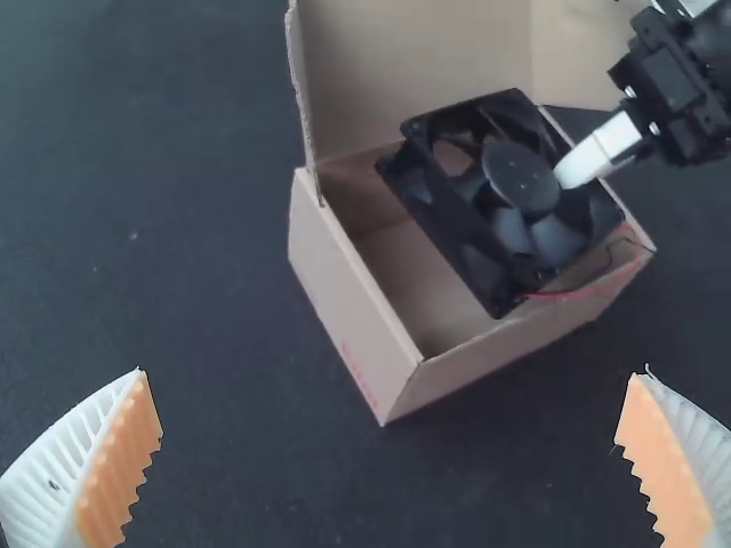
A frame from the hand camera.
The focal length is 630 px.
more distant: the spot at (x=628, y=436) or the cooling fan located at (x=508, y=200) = cooling fan located at (x=508, y=200)
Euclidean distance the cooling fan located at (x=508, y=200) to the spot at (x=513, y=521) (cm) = 19.0
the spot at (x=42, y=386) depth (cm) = 32.2
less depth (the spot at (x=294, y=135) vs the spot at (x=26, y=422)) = spot at (x=26, y=422)
